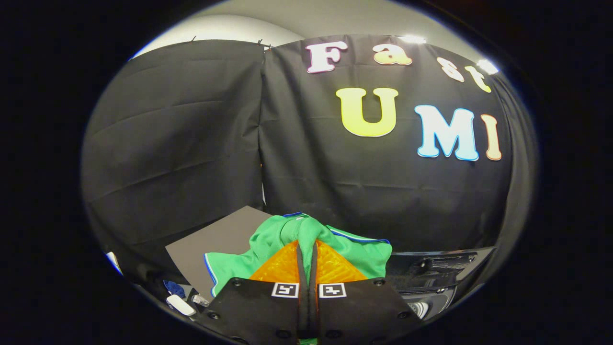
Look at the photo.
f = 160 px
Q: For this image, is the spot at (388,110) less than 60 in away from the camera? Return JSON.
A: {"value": true}
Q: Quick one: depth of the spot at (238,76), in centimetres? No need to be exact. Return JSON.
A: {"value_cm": 66}
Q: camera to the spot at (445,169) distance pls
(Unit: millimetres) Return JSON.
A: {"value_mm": 565}
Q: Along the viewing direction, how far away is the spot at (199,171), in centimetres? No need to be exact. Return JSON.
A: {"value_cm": 65}
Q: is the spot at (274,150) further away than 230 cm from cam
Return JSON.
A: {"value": false}
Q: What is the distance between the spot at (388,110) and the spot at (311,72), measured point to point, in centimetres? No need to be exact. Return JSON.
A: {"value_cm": 53}
